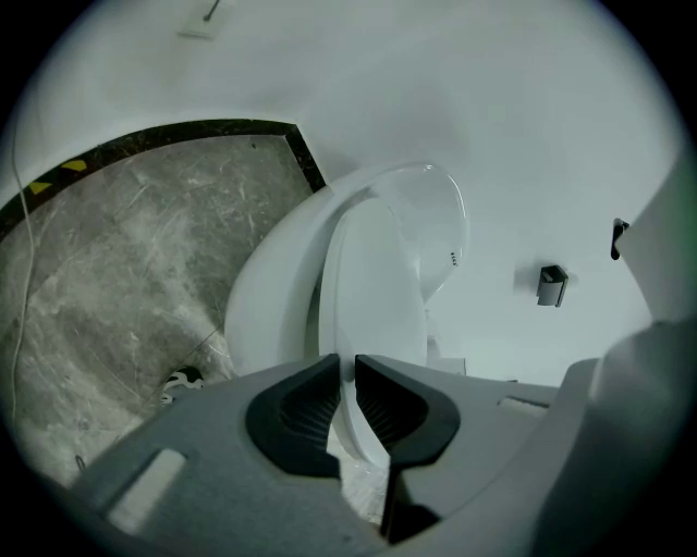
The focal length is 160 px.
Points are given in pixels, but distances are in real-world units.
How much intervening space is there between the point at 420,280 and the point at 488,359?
3.646 feet

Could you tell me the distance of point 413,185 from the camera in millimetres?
341

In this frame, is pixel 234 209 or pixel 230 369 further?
pixel 234 209

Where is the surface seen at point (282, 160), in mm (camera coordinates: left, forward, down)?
(326, 690, -577)

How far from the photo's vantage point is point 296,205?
73.6 centimetres

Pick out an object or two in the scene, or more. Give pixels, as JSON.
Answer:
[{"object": "lid", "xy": [377, 294]}]

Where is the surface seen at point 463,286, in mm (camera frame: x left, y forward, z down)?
(-610, 767, 57)

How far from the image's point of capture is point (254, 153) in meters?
0.56

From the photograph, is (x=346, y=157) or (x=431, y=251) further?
(x=346, y=157)

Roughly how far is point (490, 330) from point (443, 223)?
2.947 ft

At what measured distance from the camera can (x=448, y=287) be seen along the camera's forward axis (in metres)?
0.81

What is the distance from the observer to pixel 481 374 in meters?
1.05

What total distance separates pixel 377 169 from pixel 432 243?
271mm

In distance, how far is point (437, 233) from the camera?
0.43 m

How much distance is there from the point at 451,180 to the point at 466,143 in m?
0.36

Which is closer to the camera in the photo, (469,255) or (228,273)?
(228,273)

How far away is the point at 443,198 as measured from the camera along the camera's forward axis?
35.9 centimetres

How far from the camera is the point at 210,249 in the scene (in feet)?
1.39
